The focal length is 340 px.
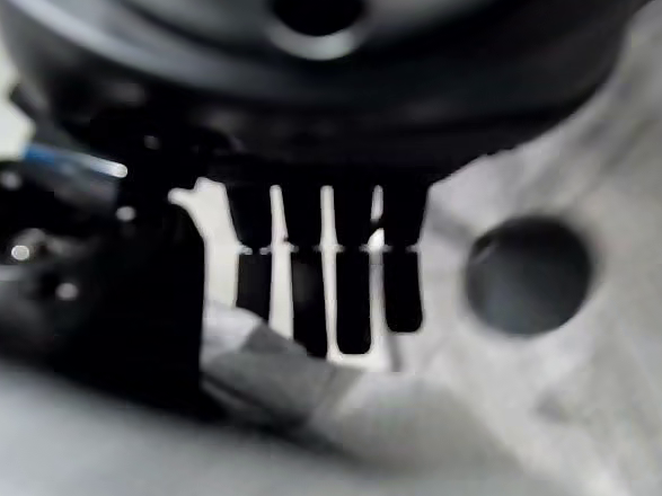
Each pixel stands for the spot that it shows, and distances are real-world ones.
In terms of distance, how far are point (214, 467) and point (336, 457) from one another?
0.022 meters

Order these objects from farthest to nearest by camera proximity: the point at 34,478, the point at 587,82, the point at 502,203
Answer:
the point at 502,203, the point at 587,82, the point at 34,478

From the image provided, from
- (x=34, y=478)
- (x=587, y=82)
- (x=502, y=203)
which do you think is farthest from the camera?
(x=502, y=203)

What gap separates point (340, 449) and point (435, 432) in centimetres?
2.5

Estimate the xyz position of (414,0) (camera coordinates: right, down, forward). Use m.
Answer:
(0.011, -0.032, 0.044)

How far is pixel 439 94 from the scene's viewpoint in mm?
55

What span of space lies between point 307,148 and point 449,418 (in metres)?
0.076

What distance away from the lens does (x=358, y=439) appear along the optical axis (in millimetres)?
70

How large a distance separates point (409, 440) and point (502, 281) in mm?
816

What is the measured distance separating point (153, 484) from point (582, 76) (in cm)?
9.7

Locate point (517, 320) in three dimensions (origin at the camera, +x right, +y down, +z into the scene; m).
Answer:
(0.426, 0.167, 0.761)

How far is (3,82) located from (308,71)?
0.695 metres

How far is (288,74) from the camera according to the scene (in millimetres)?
51

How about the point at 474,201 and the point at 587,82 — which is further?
the point at 474,201

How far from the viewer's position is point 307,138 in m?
0.061

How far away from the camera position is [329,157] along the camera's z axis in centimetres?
6.7

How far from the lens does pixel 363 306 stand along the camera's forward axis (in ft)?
0.387

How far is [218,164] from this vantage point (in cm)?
7.6

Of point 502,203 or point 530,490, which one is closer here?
point 530,490

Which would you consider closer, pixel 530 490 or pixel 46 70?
pixel 46 70

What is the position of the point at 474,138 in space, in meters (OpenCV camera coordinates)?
(0.027, -0.021, 0.065)

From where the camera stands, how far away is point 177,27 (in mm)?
47

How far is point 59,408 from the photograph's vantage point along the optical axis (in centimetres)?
4.8
